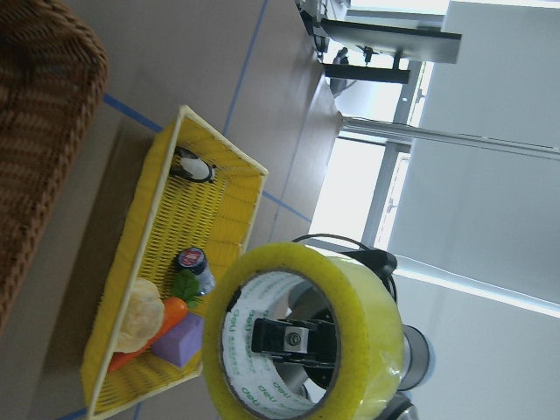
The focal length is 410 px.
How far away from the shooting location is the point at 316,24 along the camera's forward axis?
1.034 metres

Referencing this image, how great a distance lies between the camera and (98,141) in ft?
1.504

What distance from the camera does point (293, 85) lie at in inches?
37.33

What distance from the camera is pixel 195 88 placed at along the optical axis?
0.603m

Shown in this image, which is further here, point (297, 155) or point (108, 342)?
point (297, 155)

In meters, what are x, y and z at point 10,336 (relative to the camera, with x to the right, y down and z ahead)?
(-0.274, 0.127, 0.410)

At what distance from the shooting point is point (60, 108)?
0.350m

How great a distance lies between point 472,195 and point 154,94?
2.047 metres

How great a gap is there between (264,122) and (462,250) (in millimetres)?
1721

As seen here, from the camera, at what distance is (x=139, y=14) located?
0.470m

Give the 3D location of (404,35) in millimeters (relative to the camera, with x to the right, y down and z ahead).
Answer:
(274, -388, 893)

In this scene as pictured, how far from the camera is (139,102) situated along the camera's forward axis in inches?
19.80

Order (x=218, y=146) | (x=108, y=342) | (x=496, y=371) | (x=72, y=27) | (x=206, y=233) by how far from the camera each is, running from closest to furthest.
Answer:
(x=72, y=27), (x=108, y=342), (x=218, y=146), (x=206, y=233), (x=496, y=371)

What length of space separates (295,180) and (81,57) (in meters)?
0.803

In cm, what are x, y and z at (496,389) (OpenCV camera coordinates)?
(109.9, 90.4, 205.3)

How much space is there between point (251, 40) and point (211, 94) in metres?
0.153

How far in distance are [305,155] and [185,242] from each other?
22.80 inches

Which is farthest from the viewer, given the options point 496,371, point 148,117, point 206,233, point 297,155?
point 496,371

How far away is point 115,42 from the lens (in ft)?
1.467

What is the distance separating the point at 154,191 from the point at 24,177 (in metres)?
0.157

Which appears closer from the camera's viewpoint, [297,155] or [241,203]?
[241,203]

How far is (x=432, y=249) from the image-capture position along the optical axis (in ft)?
7.325

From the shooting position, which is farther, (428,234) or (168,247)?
(428,234)
